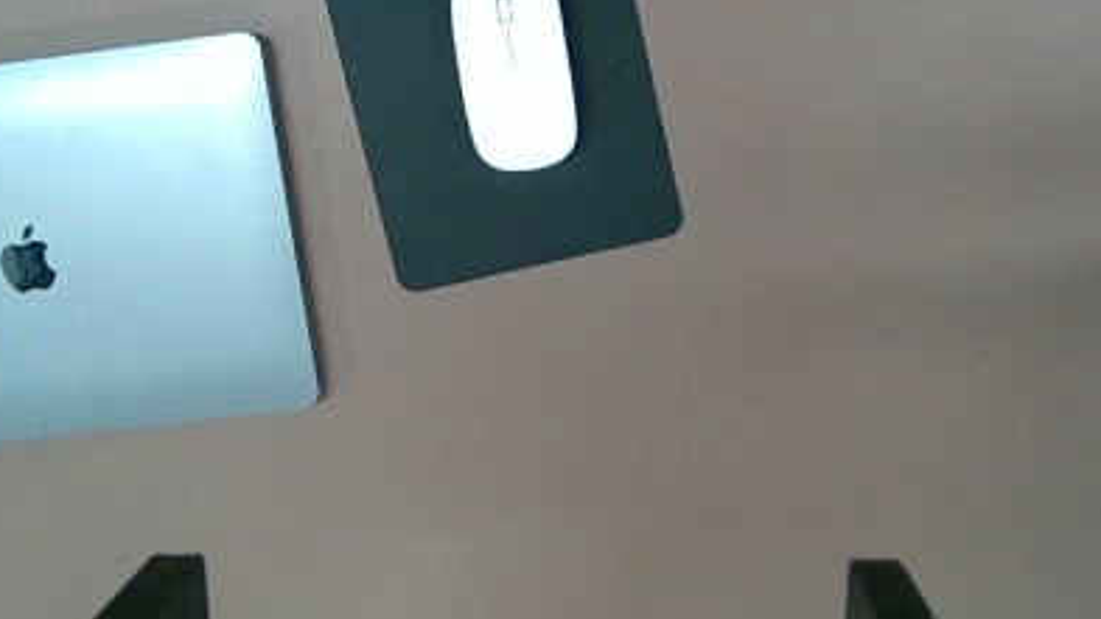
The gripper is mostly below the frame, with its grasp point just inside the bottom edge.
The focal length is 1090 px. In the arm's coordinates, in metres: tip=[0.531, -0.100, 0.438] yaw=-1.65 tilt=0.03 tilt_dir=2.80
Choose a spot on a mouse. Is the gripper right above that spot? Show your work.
Mouse: at (508, 23)
Spot straight below the gripper: (583, 222)
Offset right in the image ≈ -0.037 m
Offset up in the image ≈ 0.108 m
Image right, in the arm's axes = (cos(yaw), sin(yaw)) = (cos(-1.65), sin(-1.65)) = (-0.079, -0.997)
Image up, in the arm's axes = (-sin(yaw), cos(yaw)) = (0.997, -0.079)
Move = offset right × image right + offset up × image up = -0.037 × (-0.079, -0.997) + 0.108 × (0.997, -0.079) = (0.111, 0.028) m
Target = tip + move = (0.531, -0.100) + (0.111, 0.028) = (0.642, -0.072) m
Distance to move = √(0.111² + 0.028²) = 0.114 m
Lined up (within 0.02 m)? 0.114 ≥ 0.02, so no
